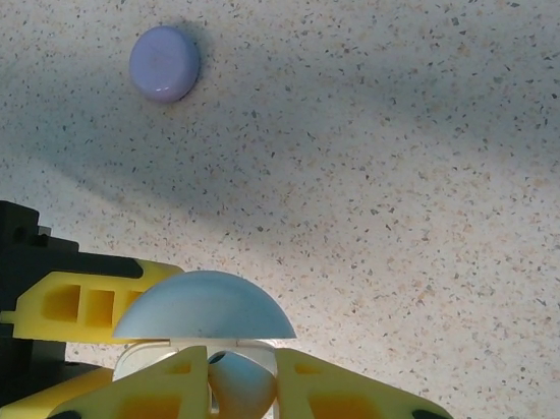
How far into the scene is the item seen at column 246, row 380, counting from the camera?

0.080 m

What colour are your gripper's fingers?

My gripper's fingers are yellow.

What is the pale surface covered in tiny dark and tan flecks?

A speckled tabletop

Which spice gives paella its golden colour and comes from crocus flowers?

Saffron

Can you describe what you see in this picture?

Your gripper is at a domed object with a white lower part, above a flecked surface where a small rounded disc-like object also lies.

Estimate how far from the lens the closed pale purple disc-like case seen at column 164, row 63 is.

0.258 m

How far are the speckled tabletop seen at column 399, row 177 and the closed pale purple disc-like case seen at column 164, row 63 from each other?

0.164 m

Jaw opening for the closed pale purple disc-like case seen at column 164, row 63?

0.048 m

